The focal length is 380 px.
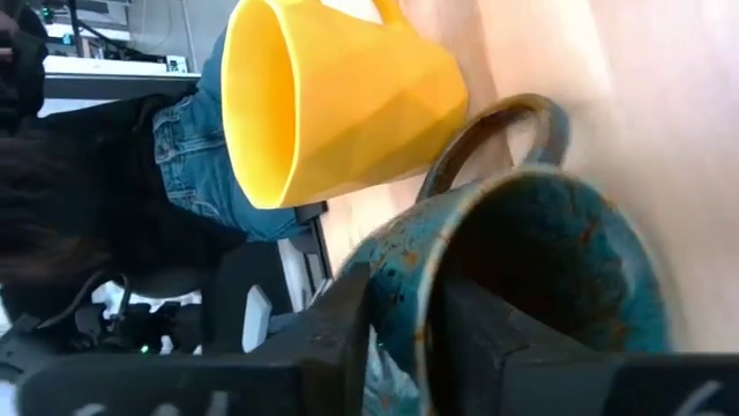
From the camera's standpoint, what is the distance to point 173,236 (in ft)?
2.361

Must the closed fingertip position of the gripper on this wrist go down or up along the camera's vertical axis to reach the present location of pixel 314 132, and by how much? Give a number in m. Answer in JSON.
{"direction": "up", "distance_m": 0.046}

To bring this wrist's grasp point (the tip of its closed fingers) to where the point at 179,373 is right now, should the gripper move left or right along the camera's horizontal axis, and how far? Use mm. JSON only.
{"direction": "left", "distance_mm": 28}

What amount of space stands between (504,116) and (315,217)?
0.667ft

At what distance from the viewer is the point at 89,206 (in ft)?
2.118

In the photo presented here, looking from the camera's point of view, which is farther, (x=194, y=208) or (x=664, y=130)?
(x=194, y=208)

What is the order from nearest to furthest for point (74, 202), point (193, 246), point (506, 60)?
point (506, 60) < point (74, 202) < point (193, 246)

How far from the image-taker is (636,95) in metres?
0.127

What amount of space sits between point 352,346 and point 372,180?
0.374ft

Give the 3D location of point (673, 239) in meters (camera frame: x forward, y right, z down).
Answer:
(0.124, 0.103, 0.010)

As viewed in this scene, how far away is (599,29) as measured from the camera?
13.3 centimetres

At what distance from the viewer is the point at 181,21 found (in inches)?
139.79

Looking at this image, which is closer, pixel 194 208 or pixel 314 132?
pixel 314 132

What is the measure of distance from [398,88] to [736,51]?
0.343ft

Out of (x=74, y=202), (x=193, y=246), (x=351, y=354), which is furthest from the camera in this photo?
(x=193, y=246)

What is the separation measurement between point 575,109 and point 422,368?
4.70 inches

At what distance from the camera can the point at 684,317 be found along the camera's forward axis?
0.410ft

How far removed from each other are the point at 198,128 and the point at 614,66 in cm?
67.4

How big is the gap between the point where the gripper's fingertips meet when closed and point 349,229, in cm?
18.6

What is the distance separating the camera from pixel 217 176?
0.674 meters

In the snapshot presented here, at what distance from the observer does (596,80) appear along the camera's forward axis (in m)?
0.137

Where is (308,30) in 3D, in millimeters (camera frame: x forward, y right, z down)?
(133, -20, -64)

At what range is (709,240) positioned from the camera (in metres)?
0.117

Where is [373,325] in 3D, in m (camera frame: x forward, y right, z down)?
(0.089, 0.002, 0.027)

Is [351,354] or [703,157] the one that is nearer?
[351,354]

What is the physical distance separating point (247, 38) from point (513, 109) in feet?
0.400

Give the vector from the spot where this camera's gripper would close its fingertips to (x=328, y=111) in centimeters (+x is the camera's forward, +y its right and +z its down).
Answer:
(2.6, -2.4, -5.4)
